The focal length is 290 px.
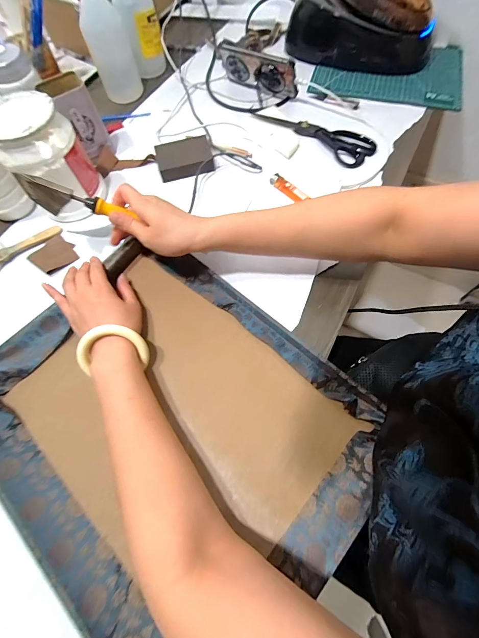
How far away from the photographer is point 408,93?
0.583 m

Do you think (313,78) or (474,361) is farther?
(313,78)

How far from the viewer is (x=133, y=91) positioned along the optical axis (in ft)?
2.047

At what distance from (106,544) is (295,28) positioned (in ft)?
3.318

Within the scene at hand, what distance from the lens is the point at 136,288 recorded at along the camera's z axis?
1.400 feet

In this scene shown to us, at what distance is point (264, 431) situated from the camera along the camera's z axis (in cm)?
34.4

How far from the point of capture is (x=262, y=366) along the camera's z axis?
36.9 cm

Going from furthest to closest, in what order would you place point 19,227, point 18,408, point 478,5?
point 478,5 > point 19,227 > point 18,408

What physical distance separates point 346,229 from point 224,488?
1.040 ft

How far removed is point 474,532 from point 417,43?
837 millimetres

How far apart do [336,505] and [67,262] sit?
487 mm

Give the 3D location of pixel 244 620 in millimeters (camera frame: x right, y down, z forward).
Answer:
(3, 185, 177)

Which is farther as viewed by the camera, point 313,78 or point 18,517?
point 313,78

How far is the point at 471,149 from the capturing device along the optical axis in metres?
0.784

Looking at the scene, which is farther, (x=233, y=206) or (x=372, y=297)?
(x=372, y=297)

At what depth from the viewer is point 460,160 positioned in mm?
813

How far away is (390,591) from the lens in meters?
0.180

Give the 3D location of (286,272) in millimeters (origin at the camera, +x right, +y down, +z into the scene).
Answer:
(70, -69, 427)

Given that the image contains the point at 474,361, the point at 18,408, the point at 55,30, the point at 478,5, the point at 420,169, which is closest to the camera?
the point at 474,361

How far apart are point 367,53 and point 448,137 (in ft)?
1.170

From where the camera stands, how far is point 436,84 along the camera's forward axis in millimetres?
584

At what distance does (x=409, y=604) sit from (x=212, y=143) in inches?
24.89

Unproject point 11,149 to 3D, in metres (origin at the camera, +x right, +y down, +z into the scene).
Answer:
(-0.296, -0.220, 0.376)
